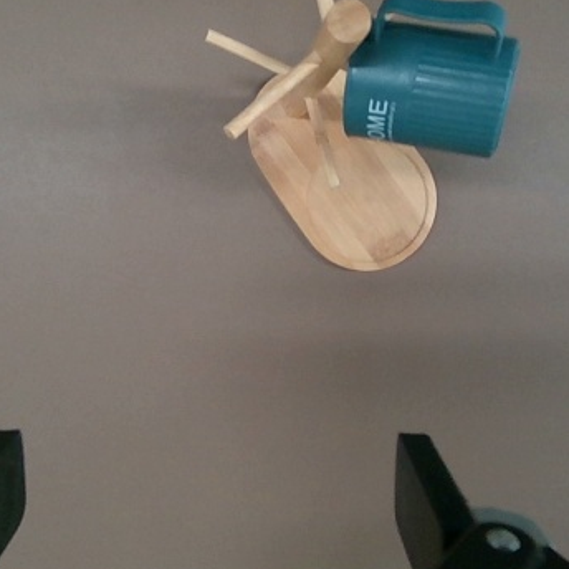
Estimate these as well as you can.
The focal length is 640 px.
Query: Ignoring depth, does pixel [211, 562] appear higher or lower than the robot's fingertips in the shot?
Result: lower
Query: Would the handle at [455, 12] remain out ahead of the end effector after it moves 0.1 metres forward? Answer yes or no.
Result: yes
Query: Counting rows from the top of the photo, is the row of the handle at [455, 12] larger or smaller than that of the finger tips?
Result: smaller
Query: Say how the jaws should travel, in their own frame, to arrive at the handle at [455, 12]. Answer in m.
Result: right by 0.130, then up by 0.170, then forward by 0.224
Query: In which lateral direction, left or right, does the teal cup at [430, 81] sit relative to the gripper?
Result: right
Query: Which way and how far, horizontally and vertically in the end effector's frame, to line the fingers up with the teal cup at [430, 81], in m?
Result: right by 0.119, then up by 0.132
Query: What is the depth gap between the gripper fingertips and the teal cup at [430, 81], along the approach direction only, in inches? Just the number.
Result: 9.2
